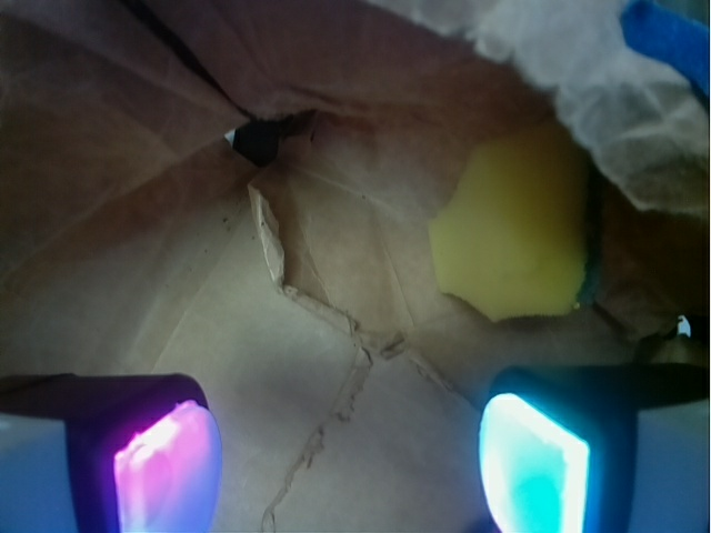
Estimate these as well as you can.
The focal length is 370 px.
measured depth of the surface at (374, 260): 13 cm
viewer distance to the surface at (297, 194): 14 cm
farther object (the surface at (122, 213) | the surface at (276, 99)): The surface at (122, 213)
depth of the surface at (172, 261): 14 cm
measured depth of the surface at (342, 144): 13 cm
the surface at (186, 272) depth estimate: 14 cm
